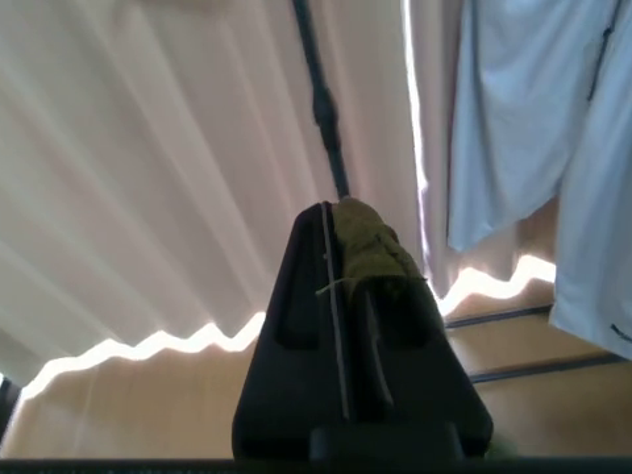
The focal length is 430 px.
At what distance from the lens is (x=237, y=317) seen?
53.73 inches

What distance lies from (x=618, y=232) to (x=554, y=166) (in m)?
0.147

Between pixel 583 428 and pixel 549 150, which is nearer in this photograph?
pixel 549 150

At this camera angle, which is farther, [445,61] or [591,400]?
[591,400]

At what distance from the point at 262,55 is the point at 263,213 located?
37.8 cm

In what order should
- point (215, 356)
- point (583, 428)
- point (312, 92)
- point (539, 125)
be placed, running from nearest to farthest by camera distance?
point (312, 92) < point (539, 125) < point (583, 428) < point (215, 356)

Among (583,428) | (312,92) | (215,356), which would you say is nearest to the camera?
(312,92)

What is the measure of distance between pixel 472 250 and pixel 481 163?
36.5cm

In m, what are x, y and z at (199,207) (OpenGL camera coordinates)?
(-0.278, 0.071, -1.030)

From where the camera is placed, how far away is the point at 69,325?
4.282ft

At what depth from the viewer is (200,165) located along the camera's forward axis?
895 mm

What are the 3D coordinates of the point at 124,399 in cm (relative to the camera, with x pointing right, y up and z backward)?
(-62.1, -52.7, -138.3)

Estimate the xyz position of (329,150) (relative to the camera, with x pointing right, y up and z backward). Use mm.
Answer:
(21, 134, -677)

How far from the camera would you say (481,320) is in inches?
48.10

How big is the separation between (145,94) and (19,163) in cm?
31.4

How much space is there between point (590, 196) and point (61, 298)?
4.192ft

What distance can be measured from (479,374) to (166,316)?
907 millimetres

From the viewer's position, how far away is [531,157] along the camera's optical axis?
78.7 centimetres

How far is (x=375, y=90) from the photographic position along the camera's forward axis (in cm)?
82.1

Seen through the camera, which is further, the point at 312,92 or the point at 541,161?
the point at 541,161

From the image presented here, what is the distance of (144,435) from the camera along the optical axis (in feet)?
4.252

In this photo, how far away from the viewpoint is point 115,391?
4.622ft

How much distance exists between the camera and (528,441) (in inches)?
40.07
